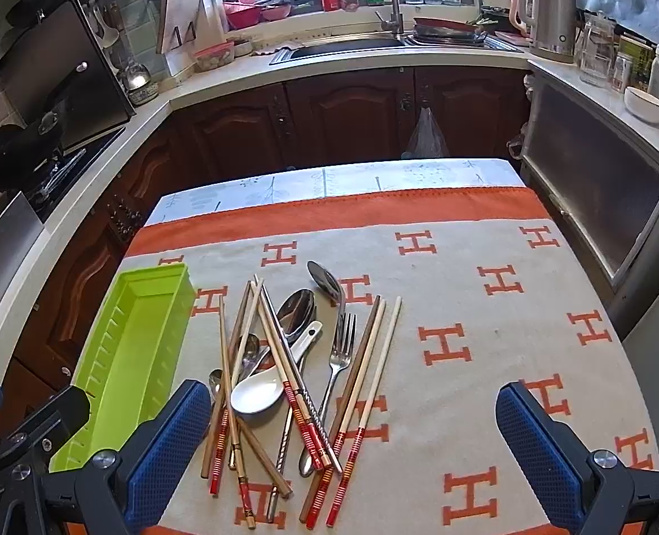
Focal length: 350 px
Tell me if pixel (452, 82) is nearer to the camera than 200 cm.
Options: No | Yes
Yes
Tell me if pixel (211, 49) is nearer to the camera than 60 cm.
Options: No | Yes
No
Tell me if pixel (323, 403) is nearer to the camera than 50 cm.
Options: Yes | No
Yes
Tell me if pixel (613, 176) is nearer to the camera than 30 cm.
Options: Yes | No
No
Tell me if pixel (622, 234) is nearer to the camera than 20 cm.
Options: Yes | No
No
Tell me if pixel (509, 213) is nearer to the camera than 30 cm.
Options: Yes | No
No
